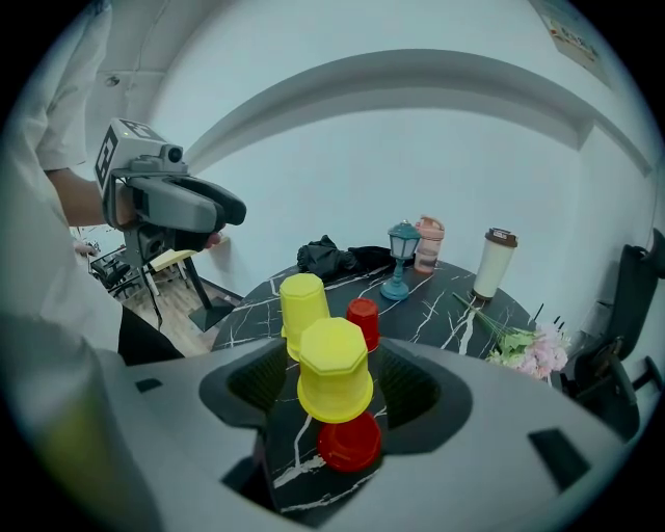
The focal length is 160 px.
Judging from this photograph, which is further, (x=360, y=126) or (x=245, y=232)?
(x=245, y=232)

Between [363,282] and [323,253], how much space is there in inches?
5.96

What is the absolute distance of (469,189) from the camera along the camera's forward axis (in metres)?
0.45

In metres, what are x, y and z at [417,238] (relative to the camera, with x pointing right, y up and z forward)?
(0.181, 0.056, 0.307)

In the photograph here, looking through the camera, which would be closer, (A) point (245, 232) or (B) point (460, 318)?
(B) point (460, 318)

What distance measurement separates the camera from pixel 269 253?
103.6cm

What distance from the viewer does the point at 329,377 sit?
85 mm

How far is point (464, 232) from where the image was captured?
1.695 feet

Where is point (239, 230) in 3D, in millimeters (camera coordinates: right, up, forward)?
(-707, 265, 1086)

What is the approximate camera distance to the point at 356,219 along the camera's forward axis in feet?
2.29

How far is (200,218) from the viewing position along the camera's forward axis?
0.292 feet

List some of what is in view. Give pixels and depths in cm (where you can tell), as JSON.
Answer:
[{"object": "teal lantern", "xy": [401, 261], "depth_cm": 35.5}, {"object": "pink bottle", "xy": [429, 245], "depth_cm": 45.0}, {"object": "black cloth", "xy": [333, 254], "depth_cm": 50.1}, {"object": "lidded tumbler", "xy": [494, 266]}]

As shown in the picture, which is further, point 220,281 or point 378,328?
point 220,281

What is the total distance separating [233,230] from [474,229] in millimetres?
1507

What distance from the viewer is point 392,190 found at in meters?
0.58

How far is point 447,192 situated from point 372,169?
1.022 ft

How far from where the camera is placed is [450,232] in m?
0.55

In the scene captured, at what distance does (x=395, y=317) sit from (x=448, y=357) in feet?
0.95
